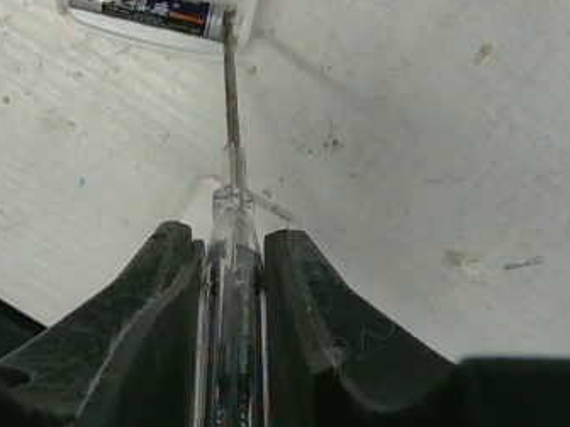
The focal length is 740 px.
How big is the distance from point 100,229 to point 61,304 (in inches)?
1.22

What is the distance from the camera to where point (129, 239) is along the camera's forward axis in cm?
23.8

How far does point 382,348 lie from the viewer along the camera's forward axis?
8.3 centimetres

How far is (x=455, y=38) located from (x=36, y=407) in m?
0.195

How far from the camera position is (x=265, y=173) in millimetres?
230

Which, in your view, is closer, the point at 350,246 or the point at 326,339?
the point at 326,339

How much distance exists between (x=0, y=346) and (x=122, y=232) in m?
0.061

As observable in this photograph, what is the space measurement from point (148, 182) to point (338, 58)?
0.070 metres

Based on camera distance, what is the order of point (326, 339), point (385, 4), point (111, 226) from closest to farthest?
1. point (326, 339)
2. point (385, 4)
3. point (111, 226)

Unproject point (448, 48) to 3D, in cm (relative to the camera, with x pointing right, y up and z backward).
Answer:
(4.8, 4.9, -21.6)

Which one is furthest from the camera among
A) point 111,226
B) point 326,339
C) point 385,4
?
point 111,226

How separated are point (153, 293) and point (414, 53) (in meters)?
0.142

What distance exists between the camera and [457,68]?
0.717 feet

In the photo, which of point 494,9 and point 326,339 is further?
point 494,9

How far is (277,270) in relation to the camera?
0.113 meters

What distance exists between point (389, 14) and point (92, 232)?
0.379 feet

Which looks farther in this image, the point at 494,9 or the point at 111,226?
the point at 111,226

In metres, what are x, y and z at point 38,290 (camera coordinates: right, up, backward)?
(-0.082, -0.025, -0.244)

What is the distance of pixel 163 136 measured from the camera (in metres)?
0.225

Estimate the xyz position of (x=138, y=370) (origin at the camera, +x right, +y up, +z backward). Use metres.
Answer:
(-0.015, -0.016, -0.075)

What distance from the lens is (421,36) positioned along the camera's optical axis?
0.215 metres

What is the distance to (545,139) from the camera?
22.7cm

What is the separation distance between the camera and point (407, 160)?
0.229m
